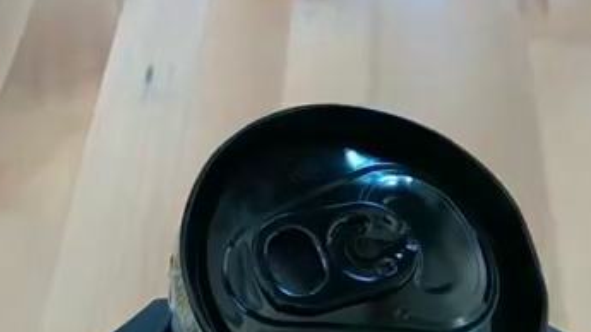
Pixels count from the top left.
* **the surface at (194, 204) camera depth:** 81mm
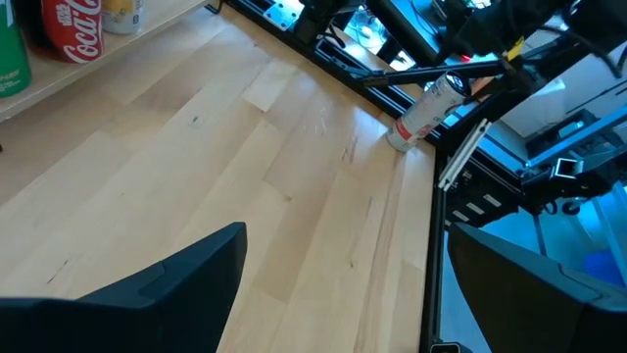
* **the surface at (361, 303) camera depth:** 401mm
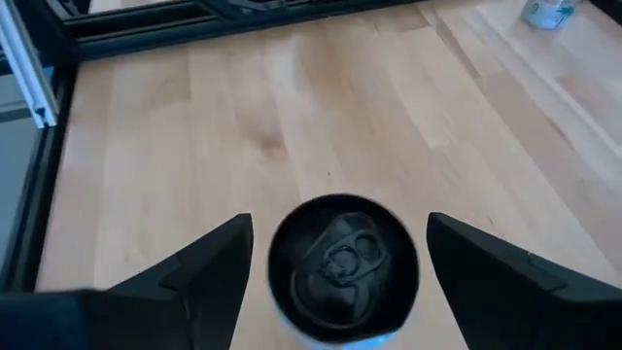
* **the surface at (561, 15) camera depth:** 400mm
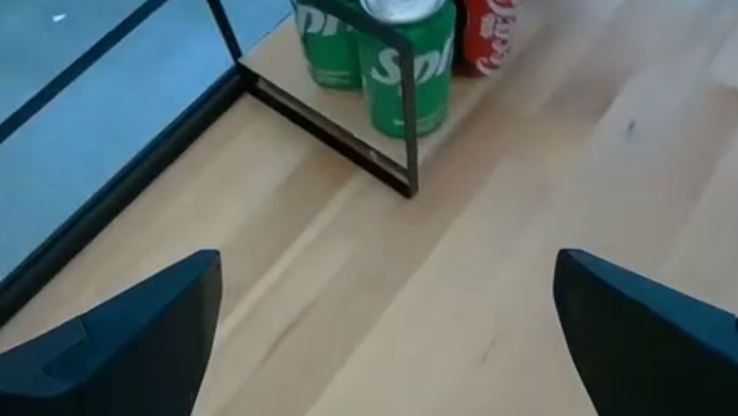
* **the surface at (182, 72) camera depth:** 1645mm
